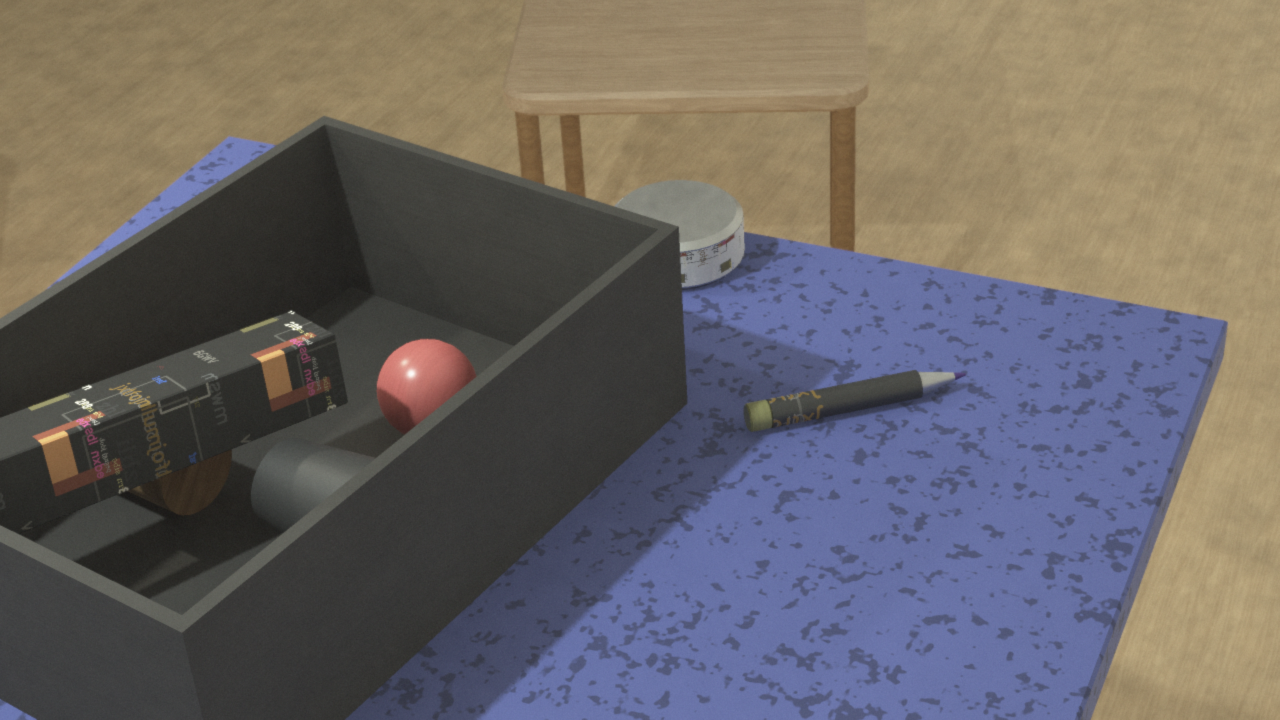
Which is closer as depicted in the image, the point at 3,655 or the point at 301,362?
the point at 3,655

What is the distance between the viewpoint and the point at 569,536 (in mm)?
1102

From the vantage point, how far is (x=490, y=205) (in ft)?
3.918

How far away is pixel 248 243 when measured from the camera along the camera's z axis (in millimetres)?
1219

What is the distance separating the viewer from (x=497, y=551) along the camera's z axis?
106.9 centimetres

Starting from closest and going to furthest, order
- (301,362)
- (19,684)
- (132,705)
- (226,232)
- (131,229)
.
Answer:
1. (132,705)
2. (19,684)
3. (301,362)
4. (226,232)
5. (131,229)

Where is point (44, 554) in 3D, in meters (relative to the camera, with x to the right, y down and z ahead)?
(-0.267, 0.087, 0.924)

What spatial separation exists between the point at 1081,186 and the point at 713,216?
191.1cm

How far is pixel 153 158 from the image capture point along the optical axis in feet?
10.898

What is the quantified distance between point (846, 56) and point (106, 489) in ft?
5.225

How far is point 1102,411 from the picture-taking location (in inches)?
45.95

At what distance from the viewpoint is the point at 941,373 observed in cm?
118.4

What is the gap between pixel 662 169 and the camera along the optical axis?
3.206 meters

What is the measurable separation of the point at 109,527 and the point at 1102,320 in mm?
591

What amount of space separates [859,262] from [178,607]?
48.7 cm

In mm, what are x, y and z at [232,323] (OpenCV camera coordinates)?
(-243, -22, 1228)

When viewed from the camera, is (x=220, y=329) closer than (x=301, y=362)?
No
